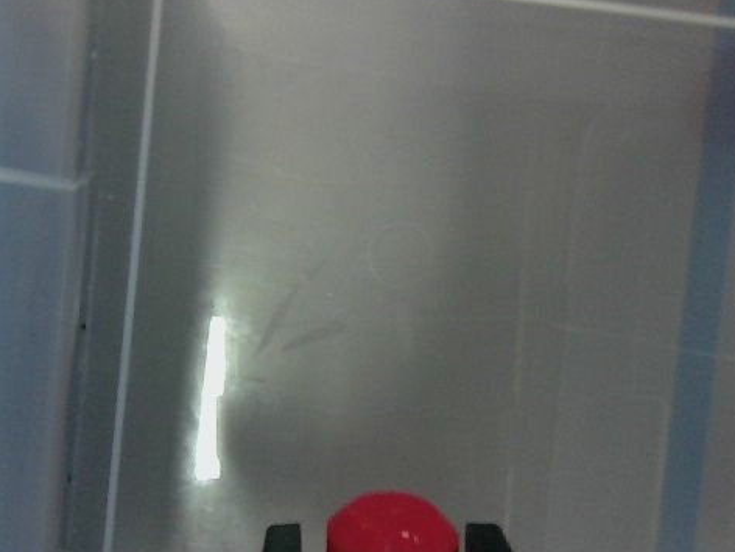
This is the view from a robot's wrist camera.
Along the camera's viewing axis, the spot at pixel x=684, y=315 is 19 cm out.
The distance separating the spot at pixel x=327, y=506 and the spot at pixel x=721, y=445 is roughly 10 cm.
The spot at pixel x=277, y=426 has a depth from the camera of 18 cm.
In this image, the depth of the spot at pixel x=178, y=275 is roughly 18 cm.
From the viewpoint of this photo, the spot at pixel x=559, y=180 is 18 cm away.
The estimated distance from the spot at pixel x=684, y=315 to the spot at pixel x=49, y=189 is 16 cm.
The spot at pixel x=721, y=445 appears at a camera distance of 19 cm.
